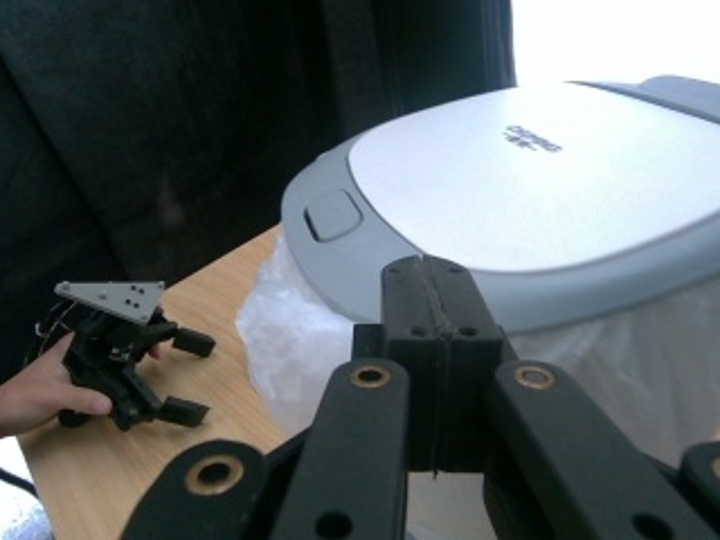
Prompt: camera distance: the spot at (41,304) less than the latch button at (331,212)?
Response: no

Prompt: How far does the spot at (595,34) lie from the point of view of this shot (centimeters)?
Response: 161.5 cm

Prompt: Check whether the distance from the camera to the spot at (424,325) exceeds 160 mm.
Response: no

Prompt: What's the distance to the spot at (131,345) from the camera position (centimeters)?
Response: 44.2 cm

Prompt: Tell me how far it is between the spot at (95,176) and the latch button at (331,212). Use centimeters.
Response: 120.8 cm

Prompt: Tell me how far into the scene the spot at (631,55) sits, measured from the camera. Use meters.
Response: 1.579 m

